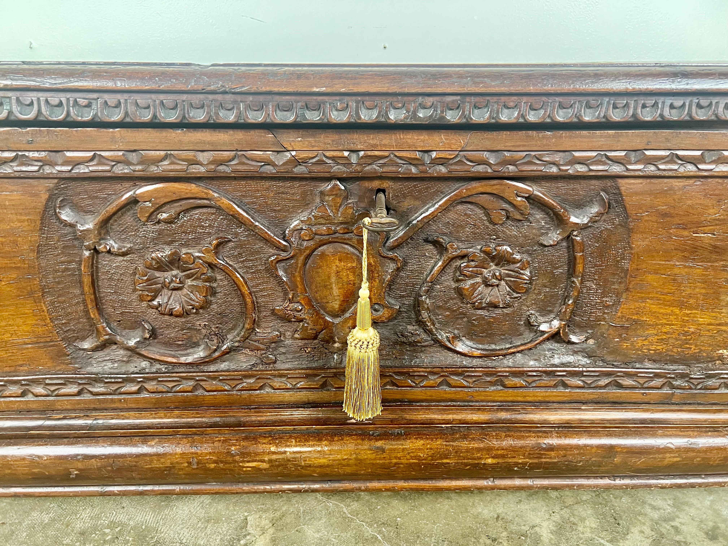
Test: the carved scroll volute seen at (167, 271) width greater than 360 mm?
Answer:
nope
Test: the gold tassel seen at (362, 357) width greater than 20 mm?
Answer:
yep
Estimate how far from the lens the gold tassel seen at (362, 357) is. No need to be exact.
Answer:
59 cm from the camera.
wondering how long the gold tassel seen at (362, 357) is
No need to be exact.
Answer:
Estimated 23 cm.
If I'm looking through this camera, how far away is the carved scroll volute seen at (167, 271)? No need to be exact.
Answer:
Somewhere near 61 cm.
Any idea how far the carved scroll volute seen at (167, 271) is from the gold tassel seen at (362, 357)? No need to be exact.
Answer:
My estimate is 25 cm.
